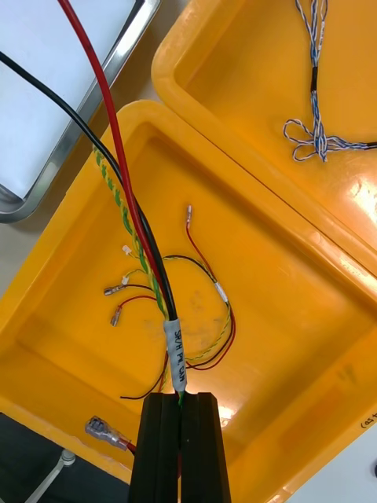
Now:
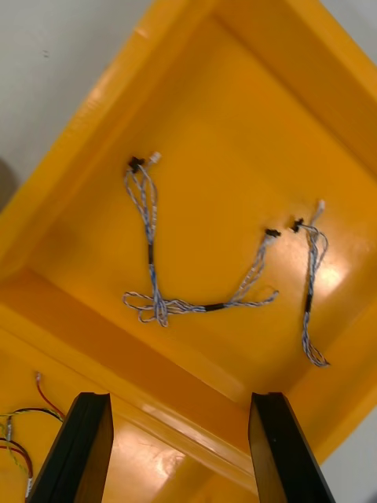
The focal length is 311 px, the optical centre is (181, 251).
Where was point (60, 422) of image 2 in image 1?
[205, 273]
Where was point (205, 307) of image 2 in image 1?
[367, 144]
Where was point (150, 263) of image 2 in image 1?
[313, 90]
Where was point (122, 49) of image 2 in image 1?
out of view
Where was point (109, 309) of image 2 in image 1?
[264, 146]
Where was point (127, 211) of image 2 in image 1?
[293, 29]
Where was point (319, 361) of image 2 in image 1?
out of view
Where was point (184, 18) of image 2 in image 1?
out of view
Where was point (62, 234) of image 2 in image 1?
[223, 58]
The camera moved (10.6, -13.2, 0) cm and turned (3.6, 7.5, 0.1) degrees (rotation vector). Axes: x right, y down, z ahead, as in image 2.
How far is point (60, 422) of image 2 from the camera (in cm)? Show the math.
In image 1: (205, 273)
Lens distortion: small
With the camera's turn undone = (205, 273) rotated by (-3.6, -7.5, -0.1) degrees = (164, 293)
Disparity in y = 293 - 422 = -129 px
Pixels from centre = 293 - 251 = 42 px
Depth = (focal length * move down - pixels from centre * move ahead) / disparity = (311 * (-13.2) - 42 * 0) / (-129) = (-4105.2 - 0) / (-129) = -4105.2 / (-129) = 31.8 cm
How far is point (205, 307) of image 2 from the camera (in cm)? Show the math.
In image 1: (367, 144)
Lens distortion: small
With the camera's turn undone = (367, 144) rotated by (-3.6, -7.5, -0.1) degrees = (313, 171)
Disparity in y = 171 - 307 = -136 px
Pixels from centre = 171 - 251 = -80 px
Depth = (focal length * move down - pixels from centre * move ahead) / disparity = (311 * (-13.2) - (-80) * 0) / (-136) = (-4105.2 - 0) / (-136) = -4105.2 / (-136) = 30.2 cm
